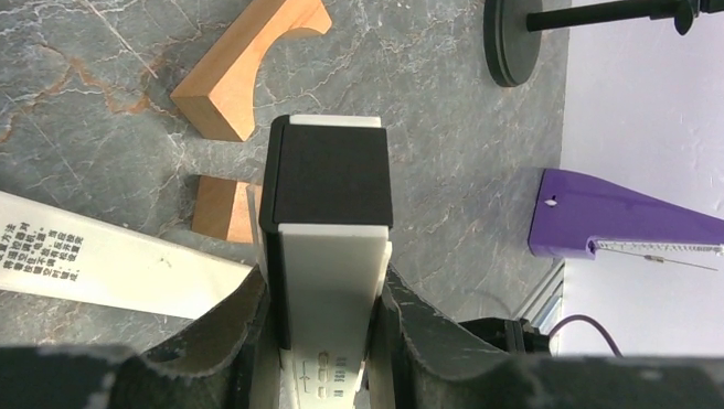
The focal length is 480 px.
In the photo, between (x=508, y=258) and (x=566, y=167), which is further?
(x=566, y=167)

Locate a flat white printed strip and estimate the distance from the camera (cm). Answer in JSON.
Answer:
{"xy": [45, 249], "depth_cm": 14.8}

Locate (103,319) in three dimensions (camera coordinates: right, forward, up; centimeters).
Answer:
(-9.6, 17.1, -4.3)

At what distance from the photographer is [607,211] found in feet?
1.934

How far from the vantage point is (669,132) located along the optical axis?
66.4 cm

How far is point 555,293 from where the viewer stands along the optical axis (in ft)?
2.531

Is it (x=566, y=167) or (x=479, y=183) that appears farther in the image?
(x=566, y=167)

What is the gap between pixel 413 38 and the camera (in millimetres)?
325

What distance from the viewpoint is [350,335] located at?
0.113 metres

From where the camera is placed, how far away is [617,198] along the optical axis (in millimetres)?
590

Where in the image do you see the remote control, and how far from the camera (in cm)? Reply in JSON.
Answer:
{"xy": [327, 255], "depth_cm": 8.7}

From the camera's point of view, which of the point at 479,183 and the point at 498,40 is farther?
the point at 479,183

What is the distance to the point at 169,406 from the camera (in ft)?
0.136

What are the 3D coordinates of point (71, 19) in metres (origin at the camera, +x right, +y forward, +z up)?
(-0.095, 0.148, 0.061)

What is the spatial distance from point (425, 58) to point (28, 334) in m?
0.287

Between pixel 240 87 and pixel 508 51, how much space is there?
1.036ft

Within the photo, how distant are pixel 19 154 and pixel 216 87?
0.067 meters

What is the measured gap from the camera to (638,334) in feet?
2.481

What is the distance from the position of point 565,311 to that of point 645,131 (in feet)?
1.043
